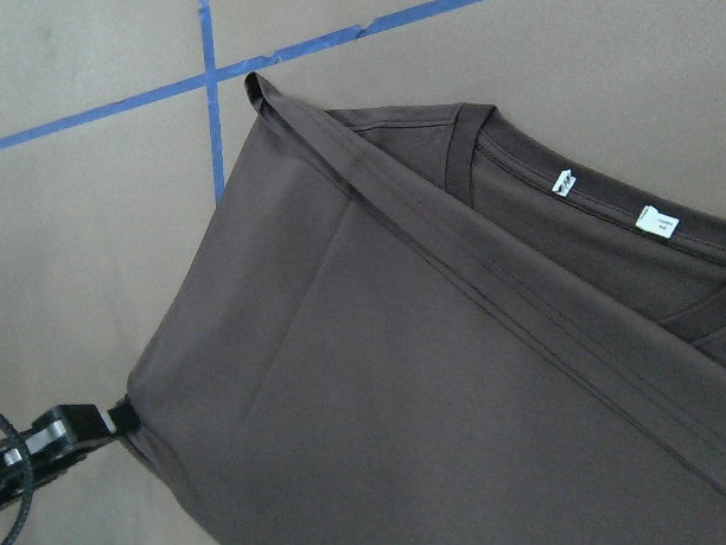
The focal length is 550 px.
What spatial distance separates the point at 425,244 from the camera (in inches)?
13.81

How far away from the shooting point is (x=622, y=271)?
31.0 cm

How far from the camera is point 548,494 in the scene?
1.047ft

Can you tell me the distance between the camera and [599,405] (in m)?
0.311

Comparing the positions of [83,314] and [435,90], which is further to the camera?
[83,314]

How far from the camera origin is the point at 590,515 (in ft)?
1.018

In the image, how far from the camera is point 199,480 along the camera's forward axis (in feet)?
1.334

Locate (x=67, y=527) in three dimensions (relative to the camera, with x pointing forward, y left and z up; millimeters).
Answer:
(461, 248, -214)

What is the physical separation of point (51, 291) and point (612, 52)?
467 mm

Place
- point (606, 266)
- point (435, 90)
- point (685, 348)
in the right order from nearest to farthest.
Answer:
point (685, 348)
point (606, 266)
point (435, 90)

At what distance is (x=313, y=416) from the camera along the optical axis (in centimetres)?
37.5

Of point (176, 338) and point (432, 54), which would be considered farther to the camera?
point (176, 338)

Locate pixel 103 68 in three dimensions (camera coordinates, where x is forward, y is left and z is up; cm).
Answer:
(46.2, 21.8, 17.2)

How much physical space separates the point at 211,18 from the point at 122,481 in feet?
1.215

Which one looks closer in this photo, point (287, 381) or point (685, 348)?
point (685, 348)

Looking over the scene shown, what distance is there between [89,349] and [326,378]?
220 millimetres

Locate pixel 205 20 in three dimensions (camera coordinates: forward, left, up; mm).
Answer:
(424, 121, 194)

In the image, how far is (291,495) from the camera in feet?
1.243

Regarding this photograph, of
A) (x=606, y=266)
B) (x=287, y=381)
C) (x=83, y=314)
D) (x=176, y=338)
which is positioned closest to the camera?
(x=606, y=266)

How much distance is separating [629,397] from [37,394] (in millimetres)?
468

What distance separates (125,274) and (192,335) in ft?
0.275

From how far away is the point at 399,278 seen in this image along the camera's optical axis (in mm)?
357

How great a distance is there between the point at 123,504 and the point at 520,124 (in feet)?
1.346
